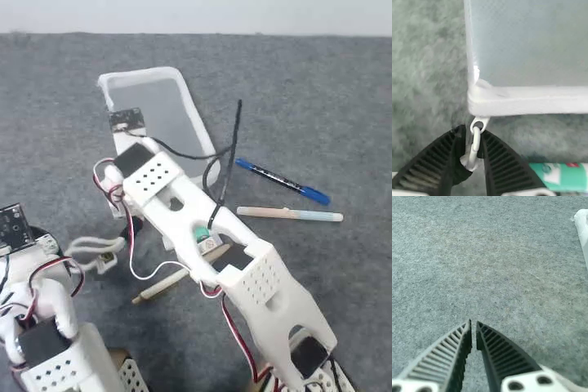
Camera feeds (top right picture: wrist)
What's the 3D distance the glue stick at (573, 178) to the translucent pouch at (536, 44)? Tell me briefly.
Straight line: 9.7 cm.
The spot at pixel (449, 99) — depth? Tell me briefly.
Close to 14.4 cm.
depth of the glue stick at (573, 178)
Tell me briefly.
Looks like 14.1 cm.
